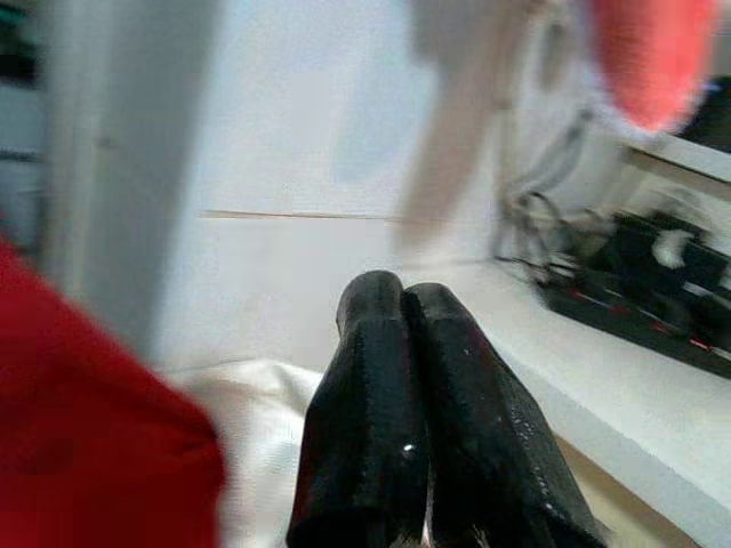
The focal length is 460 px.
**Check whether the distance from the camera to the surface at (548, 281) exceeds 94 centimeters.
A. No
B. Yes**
A

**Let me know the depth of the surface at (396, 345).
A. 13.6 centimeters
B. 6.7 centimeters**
B

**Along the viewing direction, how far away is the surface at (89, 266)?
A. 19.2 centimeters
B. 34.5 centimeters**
B

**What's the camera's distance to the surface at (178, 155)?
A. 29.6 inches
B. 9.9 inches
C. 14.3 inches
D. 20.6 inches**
B

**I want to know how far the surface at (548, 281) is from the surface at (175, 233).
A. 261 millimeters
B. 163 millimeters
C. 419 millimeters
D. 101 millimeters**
C

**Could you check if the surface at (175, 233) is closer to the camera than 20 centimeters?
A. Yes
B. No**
B

